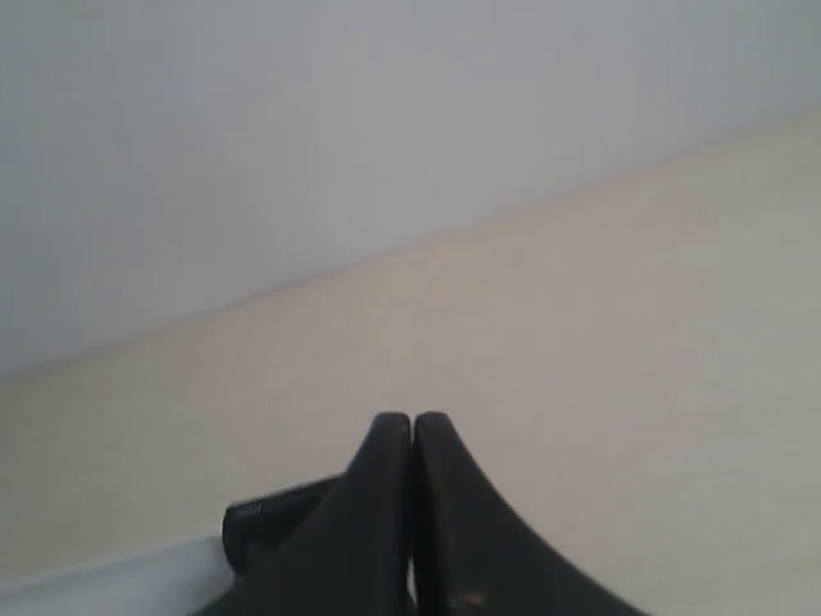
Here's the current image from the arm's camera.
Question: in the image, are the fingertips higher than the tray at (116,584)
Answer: yes

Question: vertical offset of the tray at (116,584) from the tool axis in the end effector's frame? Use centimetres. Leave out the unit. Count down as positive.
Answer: 24.9

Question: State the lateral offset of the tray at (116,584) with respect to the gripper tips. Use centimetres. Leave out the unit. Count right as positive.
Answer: -18.6

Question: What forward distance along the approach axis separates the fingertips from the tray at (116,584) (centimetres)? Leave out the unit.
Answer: 21.6

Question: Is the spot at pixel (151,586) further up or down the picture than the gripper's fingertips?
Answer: down

